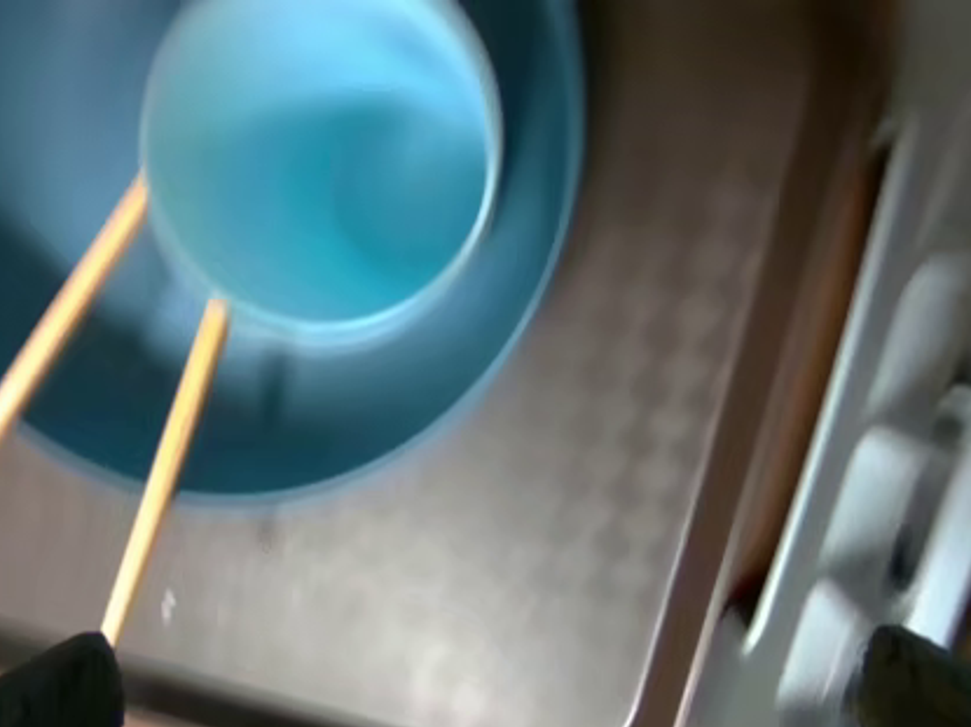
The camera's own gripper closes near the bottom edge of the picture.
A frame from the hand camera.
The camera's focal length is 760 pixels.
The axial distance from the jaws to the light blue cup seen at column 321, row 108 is 16.6 centimetres.
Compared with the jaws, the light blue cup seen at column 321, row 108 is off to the left.
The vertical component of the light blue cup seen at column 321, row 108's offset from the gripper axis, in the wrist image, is 6.1 centimetres up.
